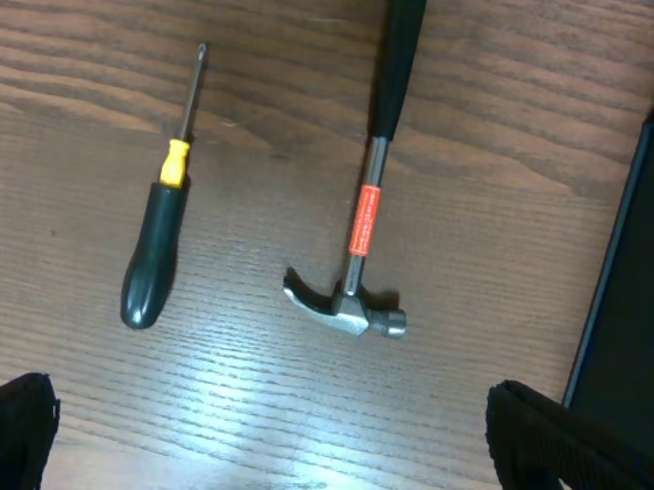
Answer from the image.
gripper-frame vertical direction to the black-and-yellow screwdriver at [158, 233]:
down
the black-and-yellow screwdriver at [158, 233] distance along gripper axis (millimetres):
134
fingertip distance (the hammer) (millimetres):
142
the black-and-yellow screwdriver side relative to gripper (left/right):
left
